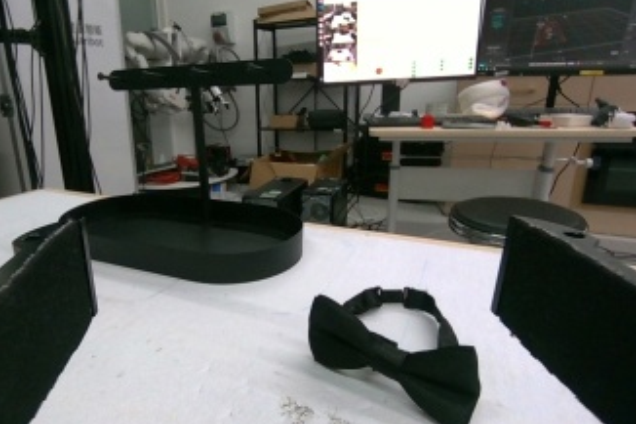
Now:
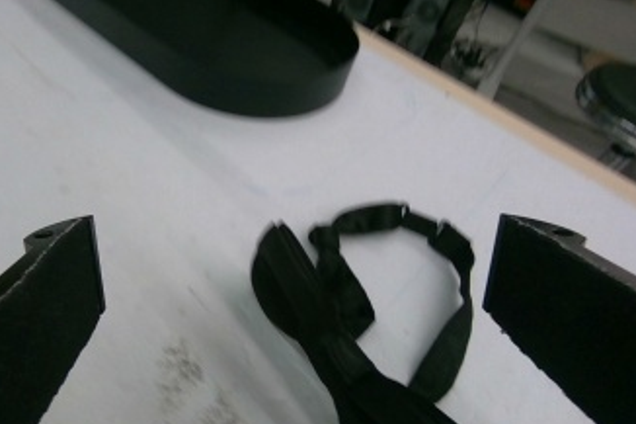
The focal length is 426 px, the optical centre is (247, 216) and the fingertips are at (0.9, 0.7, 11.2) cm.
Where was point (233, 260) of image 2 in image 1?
[292, 351]
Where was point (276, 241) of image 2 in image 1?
[320, 310]
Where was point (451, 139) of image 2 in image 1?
[384, 254]
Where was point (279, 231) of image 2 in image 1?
[321, 298]
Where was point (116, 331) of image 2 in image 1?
[244, 407]
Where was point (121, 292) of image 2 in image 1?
[234, 387]
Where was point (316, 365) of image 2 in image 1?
[377, 367]
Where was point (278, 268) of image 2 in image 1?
[328, 324]
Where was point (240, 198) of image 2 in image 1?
[275, 320]
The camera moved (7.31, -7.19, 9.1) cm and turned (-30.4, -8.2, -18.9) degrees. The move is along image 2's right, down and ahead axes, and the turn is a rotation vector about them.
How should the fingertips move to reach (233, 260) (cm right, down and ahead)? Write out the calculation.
In image 1: (292, 351)
Lens distortion: small
With the camera's turn undone = (292, 351) rotated by (30.4, 8.2, 18.9) degrees = (344, 141)
Disparity in y = 141 − 260 = -119 px
Pixels from centre = 141 − 216 = -75 px
Depth = (focal length × move down − pixels from centre × move ahead) ÷ disparity = (426 × (-7.19) − (-75) × 9.1) ÷ (-119) = (-3062.94 − (-682.5)) ÷ (-119) = -2380.44 ÷ (-119) = 20.0 cm
Right of the camera = (x − centre x) × depth ÷ focal length = (233 − 247) × 20.0 ÷ 426 = -0.7 cm
Down from the camera = (y − centre y) × depth ÷ focal length = (260 − 216) × 20.0 ÷ 426 = 2.1 cm
Offset = (right, down, depth) − fingertips = (-0.7, 2.1, 20.0) − (0.9, 0.7, 11.2) = (-1.6, 1.4, 8.8) cm
Between the fingers? no
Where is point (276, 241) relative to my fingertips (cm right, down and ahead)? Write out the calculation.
In image 1: (320, 310)
Lens distortion: small
With the camera's turn undone = (320, 310) rotated by (30.4, 8.2, 18.9) degrees = (389, 112)
Disparity in y = 112 − 241 = -129 px
Pixels from centre = 112 − 216 = -104 px
Depth = (focal length × move down − pixels from centre × move ahead) ÷ disparity = (426 × (-7.19) − (-104) × 9.1) ÷ (-129) = (-3062.94 − (-946.4)) ÷ (-129) = -2116.54 ÷ (-129) = 16.4 cm
Right of the camera = (x − centre x) × depth ÷ focal length = (276 − 247) × 16.4 ÷ 426 = 1.1 cm
Down from the camera = (y − centre y) × depth ÷ focal length = (241 − 216) × 16.4 ÷ 426 = 1.0 cm
Offset = (right, down, depth) − fingertips = (1.1, 1.0, 16.4) − (0.9, 0.7, 11.2) = (0.2, 0.3, 5.2) cm
Between the fingers? no
